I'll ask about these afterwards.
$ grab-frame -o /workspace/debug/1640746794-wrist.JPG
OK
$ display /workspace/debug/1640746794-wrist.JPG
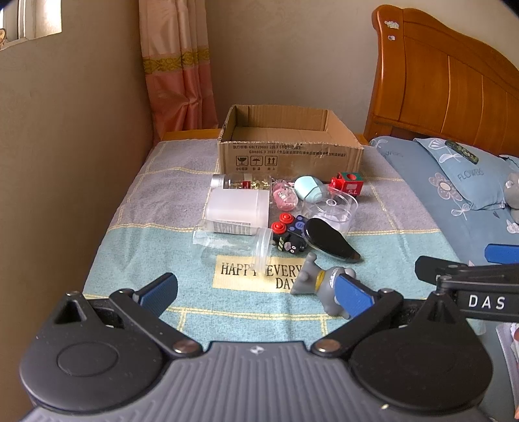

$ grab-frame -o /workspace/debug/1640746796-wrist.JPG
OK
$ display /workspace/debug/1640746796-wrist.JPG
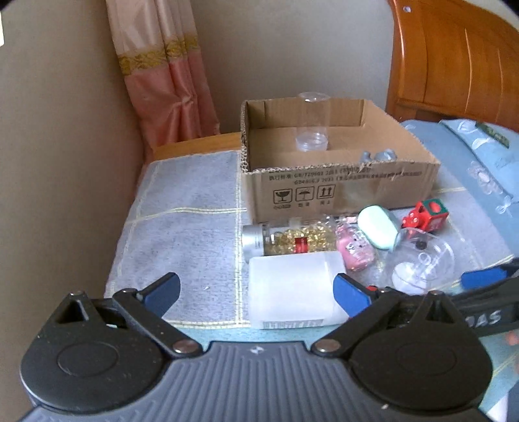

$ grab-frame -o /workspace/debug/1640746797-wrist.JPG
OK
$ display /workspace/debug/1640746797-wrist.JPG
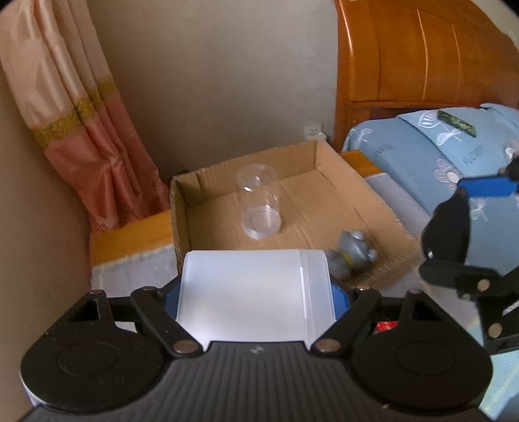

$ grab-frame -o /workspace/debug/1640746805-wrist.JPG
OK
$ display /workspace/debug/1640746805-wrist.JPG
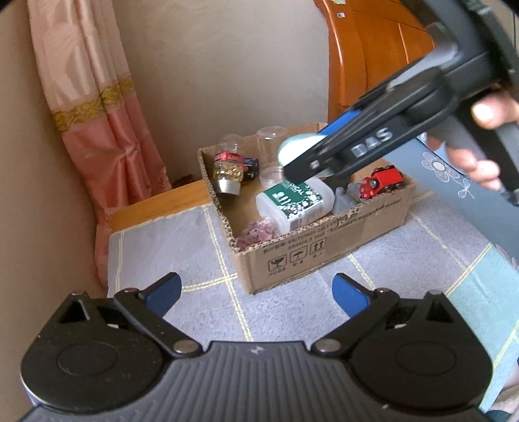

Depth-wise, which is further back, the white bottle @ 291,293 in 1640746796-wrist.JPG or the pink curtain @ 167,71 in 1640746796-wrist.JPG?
The pink curtain.
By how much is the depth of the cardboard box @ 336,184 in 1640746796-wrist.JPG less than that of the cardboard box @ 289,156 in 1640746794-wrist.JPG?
137 mm.
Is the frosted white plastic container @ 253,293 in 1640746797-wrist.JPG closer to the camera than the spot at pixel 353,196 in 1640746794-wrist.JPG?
Yes.
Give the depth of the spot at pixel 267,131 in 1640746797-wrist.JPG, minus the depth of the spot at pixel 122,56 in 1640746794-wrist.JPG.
365 mm.
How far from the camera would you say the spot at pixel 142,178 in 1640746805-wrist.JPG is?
601 mm.
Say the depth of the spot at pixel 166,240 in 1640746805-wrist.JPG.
326 mm.
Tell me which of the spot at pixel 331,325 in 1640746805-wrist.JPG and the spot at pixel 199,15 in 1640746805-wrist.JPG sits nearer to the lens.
The spot at pixel 331,325 in 1640746805-wrist.JPG.
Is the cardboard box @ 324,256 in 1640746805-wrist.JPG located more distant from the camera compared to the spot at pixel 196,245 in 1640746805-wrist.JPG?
No.
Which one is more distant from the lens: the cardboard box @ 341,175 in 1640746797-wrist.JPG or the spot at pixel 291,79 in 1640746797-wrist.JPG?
The spot at pixel 291,79 in 1640746797-wrist.JPG.
